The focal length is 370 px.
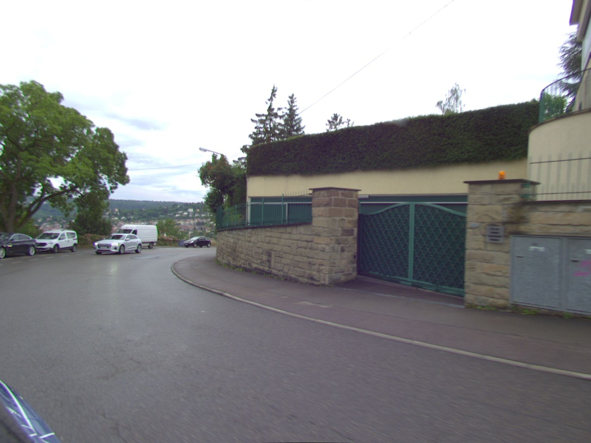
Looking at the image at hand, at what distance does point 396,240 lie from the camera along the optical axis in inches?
382

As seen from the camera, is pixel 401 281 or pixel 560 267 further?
pixel 401 281

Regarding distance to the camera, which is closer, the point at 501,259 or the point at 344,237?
the point at 501,259

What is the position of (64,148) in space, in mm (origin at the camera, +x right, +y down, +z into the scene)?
(-22481, -6867, 36765)

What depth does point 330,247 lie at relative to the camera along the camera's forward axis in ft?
33.3

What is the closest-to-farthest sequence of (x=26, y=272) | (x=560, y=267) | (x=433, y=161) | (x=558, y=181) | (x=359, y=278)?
(x=560, y=267), (x=558, y=181), (x=359, y=278), (x=433, y=161), (x=26, y=272)

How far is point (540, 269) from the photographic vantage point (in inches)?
244

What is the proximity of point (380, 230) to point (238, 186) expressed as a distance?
36.0ft

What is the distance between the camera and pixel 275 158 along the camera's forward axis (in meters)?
17.6

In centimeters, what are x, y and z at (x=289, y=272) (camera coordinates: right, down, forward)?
(-18, 160, 1183)

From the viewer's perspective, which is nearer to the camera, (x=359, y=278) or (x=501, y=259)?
(x=501, y=259)

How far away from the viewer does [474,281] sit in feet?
22.9

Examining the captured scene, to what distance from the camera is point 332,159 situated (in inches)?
606

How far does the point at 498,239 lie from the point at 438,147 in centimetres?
652

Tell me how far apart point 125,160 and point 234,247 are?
27.8m

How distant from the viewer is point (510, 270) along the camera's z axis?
257 inches

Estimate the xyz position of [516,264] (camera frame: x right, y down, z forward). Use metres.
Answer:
(3.95, 0.75, 6.45)

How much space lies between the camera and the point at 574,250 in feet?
19.4

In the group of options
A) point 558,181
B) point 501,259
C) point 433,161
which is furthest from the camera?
point 433,161

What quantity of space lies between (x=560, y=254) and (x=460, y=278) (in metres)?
2.34

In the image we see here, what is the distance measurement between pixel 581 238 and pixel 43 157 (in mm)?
36969

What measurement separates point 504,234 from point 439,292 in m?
2.44

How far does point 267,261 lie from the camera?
13.1 metres
